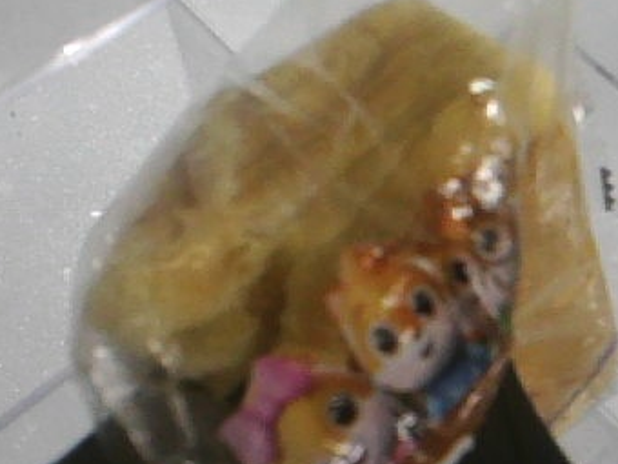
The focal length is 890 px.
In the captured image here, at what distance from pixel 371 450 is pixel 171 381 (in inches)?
0.80

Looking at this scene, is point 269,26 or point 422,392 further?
point 269,26

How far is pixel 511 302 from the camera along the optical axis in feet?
0.349

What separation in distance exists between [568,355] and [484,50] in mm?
51

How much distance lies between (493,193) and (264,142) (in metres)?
0.027

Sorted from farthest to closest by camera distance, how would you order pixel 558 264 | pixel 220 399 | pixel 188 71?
1. pixel 188 71
2. pixel 558 264
3. pixel 220 399

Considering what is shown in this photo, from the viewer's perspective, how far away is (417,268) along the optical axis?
88mm

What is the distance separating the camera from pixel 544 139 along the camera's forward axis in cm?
12.1

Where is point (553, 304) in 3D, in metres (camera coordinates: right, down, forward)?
(0.036, 0.011, 0.130)

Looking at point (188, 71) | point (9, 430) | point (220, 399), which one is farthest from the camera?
point (188, 71)

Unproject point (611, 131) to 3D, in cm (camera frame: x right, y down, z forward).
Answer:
(10.7, -3.5, 31.0)

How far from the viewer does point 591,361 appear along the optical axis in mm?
137

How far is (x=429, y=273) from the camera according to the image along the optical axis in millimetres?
89

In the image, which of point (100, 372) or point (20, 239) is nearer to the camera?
point (100, 372)

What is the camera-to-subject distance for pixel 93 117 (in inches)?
12.55

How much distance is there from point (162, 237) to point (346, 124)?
2.6 cm

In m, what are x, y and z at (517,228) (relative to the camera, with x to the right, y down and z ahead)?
(0.025, 0.000, 0.106)

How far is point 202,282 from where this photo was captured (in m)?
0.091

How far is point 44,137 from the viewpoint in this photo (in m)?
0.316

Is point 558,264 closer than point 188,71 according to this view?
Yes

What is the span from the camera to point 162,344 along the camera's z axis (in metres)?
0.088
